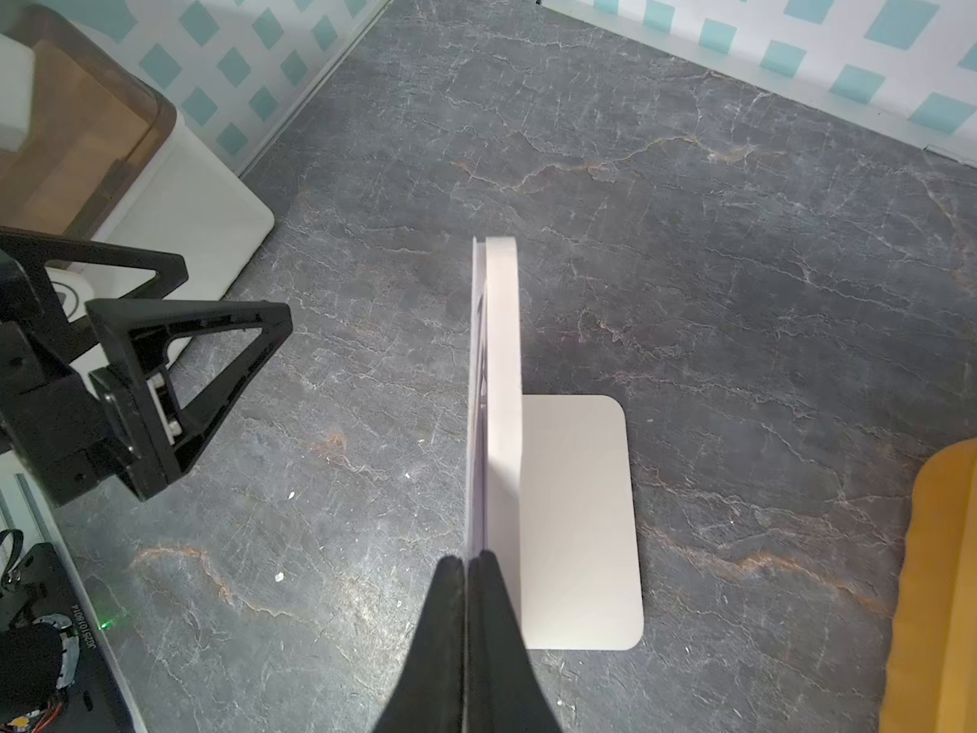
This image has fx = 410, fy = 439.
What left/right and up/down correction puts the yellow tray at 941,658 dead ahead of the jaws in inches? Translate 9.0 in to the right and 4.8 in down.
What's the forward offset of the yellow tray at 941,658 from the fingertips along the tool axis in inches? Something like 2.2 in.
